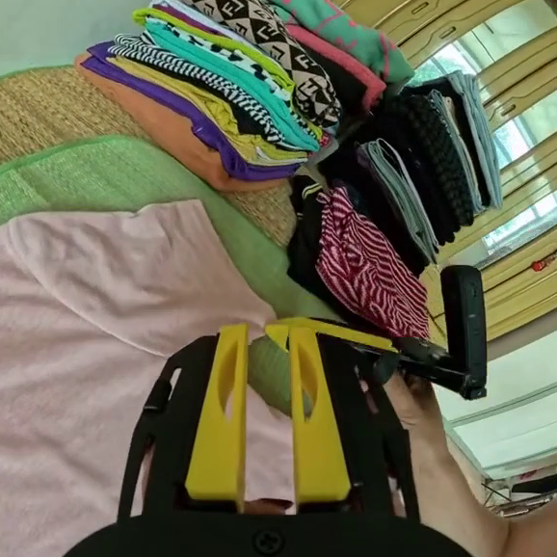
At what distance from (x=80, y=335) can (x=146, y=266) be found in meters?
0.084

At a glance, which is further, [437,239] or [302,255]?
[437,239]

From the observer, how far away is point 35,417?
0.355 feet

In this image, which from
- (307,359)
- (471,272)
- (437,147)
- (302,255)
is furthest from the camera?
(437,147)

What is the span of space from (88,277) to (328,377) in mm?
189

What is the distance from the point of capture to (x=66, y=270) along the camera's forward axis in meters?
0.169

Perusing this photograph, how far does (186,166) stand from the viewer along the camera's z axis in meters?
0.338

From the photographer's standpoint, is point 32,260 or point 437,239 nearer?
point 32,260

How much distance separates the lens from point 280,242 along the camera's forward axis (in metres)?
0.392

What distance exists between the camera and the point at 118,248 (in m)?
0.210

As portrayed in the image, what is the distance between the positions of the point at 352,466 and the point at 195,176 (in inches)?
14.30

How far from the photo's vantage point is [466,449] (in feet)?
5.640

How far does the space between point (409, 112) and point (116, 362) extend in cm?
77.4

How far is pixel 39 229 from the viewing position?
6.53 inches

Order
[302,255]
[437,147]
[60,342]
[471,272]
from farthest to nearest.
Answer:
1. [437,147]
2. [302,255]
3. [471,272]
4. [60,342]

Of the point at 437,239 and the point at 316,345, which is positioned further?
the point at 437,239

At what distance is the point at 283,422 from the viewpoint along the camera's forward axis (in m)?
0.216

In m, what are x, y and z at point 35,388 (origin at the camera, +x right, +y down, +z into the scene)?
(-0.153, 0.059, 0.117)

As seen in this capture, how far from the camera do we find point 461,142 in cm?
59.6

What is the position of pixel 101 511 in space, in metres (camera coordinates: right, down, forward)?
(-0.108, 0.133, 0.100)

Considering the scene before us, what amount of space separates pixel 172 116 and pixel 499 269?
131.3 centimetres

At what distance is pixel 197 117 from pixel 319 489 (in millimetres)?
377

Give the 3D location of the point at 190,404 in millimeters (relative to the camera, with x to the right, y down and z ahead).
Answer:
(-28, 38, 76)
